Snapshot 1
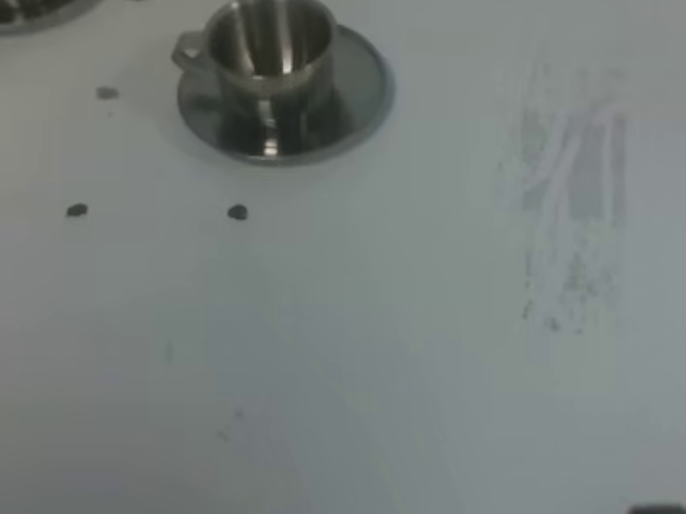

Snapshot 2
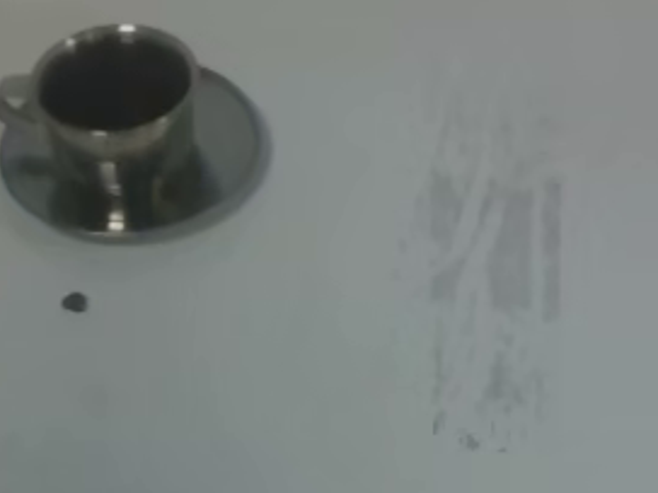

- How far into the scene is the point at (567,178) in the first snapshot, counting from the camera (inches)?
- Roughly 19.5 in.
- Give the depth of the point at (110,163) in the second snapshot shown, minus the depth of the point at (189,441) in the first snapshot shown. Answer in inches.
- 3.2 in.
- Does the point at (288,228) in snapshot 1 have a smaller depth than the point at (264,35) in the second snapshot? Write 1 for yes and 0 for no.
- 1
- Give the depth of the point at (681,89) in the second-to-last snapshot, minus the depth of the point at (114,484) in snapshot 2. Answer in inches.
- 3.7 in.
